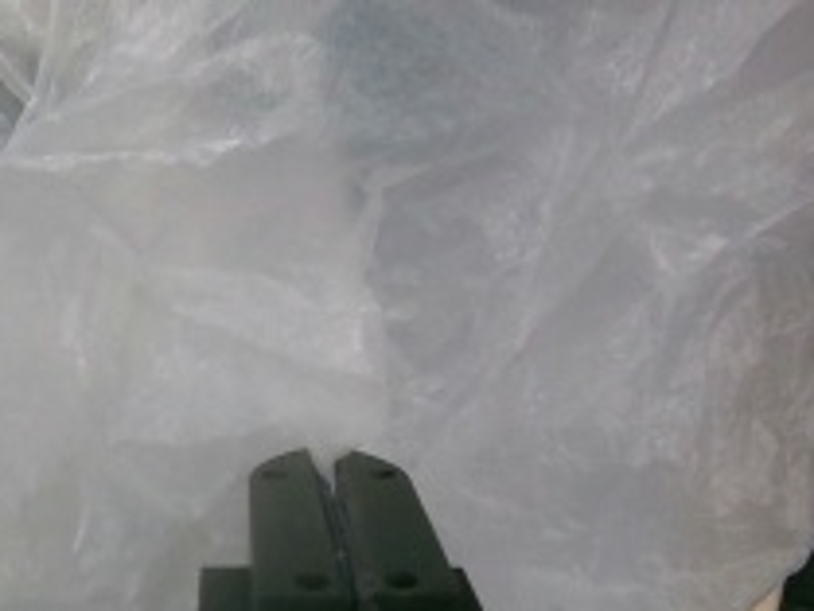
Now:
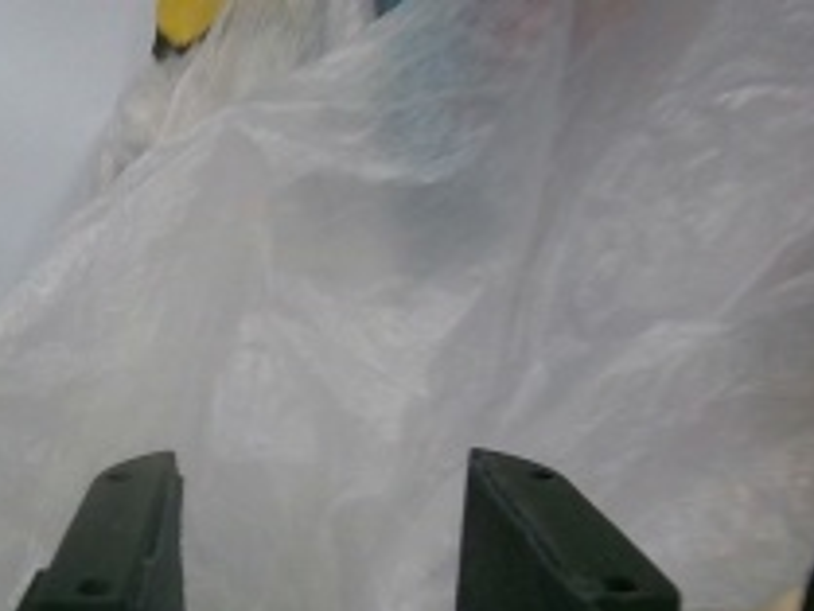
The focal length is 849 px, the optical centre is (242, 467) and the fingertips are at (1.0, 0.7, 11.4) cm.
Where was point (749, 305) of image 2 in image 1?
[722, 248]
